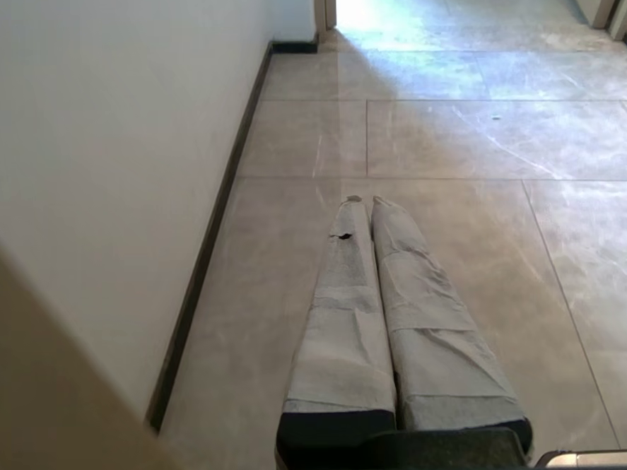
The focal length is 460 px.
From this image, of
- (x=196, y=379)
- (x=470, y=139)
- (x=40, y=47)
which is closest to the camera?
(x=40, y=47)

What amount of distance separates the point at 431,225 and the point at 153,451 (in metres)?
0.825

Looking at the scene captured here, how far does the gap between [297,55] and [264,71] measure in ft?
0.626

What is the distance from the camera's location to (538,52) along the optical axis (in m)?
1.717

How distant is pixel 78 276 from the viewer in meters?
0.580

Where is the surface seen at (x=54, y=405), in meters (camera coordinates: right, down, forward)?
(-0.155, 0.102, 0.281)

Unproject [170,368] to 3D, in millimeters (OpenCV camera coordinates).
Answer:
(-257, 240, 839)

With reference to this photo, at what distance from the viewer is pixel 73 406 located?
0.300m

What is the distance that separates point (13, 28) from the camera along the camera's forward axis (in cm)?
46.2

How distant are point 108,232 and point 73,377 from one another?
0.379 metres

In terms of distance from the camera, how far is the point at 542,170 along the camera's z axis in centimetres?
121.7

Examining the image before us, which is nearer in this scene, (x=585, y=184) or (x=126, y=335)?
(x=126, y=335)

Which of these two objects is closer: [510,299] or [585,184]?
[510,299]

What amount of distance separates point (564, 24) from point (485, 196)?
123.4 cm

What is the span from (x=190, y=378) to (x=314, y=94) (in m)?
1.056

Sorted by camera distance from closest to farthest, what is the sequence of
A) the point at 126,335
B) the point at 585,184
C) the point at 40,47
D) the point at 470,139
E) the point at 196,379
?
the point at 40,47 < the point at 126,335 < the point at 196,379 < the point at 585,184 < the point at 470,139

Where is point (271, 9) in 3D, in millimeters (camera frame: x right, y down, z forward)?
(-152, -829, 1703)

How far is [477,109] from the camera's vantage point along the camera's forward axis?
4.766 ft

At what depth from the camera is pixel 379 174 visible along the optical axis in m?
1.244

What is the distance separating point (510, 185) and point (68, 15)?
102.5 cm

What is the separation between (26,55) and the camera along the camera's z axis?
48.1cm

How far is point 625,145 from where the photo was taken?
4.198 feet

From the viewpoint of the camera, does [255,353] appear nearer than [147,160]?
No
